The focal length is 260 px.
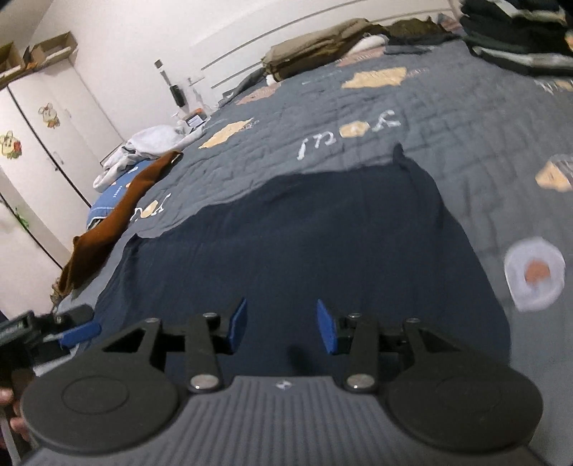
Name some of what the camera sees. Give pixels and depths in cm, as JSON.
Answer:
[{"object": "rust-brown garment", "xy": [118, 212], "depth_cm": 66.0}]

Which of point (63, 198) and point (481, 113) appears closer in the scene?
point (481, 113)

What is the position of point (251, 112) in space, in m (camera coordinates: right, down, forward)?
(-0.119, -0.489, 0.937)

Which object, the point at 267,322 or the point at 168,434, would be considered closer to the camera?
the point at 168,434

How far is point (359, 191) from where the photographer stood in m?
0.29

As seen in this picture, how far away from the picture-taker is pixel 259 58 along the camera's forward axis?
55.43 inches

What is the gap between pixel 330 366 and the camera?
167 mm

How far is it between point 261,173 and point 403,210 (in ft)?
0.99

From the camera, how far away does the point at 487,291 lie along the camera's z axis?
0.14 m

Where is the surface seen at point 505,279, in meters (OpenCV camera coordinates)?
(0.180, 0.031, 0.159)

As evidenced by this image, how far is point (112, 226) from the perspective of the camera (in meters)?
0.62

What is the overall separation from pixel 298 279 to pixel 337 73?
0.96 metres

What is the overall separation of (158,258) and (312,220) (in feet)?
0.82

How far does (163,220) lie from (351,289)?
1.540ft

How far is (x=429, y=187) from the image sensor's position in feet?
0.79

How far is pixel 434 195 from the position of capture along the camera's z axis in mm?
229

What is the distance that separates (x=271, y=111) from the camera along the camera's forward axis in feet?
2.67

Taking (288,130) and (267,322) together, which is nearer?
(267,322)
